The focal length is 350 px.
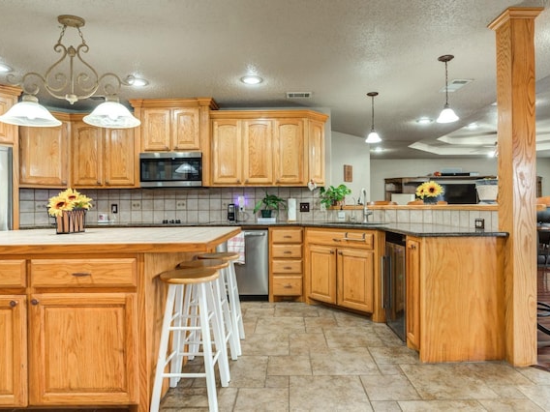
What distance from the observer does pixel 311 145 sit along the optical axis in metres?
4.20

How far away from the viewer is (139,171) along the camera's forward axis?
164 inches

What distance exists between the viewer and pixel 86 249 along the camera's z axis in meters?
1.66

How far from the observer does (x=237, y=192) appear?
4.53m

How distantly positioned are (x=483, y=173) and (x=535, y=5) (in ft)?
28.0

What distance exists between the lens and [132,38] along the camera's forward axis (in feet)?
8.87

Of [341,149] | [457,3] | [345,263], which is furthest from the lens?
[341,149]

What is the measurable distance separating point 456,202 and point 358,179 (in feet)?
14.3

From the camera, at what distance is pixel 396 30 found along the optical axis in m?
2.55

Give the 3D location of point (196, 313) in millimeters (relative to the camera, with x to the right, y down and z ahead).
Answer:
(-559, 767, 2500)

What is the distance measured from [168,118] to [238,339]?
9.20 feet

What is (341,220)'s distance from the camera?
4.28 meters

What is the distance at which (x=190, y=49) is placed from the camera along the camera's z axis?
9.53 feet

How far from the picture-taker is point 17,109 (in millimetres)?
2114

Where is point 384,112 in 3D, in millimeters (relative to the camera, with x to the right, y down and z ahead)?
(1553, -1318, 4891)

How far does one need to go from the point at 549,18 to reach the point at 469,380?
2483mm

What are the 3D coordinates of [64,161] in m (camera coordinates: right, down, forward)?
(-2.52, -0.53, 4.25)

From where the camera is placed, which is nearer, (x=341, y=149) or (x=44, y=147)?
(x=44, y=147)

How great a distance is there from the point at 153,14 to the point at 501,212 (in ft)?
8.90

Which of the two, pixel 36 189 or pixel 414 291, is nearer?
pixel 414 291

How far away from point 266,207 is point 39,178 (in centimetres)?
265

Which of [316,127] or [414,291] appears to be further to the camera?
[316,127]

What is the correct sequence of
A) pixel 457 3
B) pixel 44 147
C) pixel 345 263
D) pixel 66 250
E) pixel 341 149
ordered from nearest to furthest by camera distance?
1. pixel 66 250
2. pixel 457 3
3. pixel 345 263
4. pixel 44 147
5. pixel 341 149
